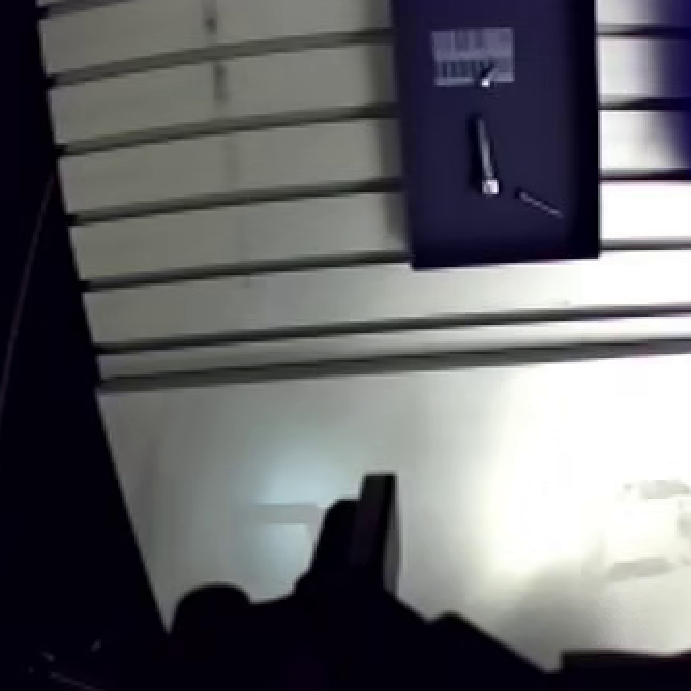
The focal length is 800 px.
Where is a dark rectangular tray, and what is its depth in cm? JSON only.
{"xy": [470, 228], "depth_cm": 52.2}
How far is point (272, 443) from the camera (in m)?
0.578
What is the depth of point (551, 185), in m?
0.512
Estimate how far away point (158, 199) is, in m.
0.507
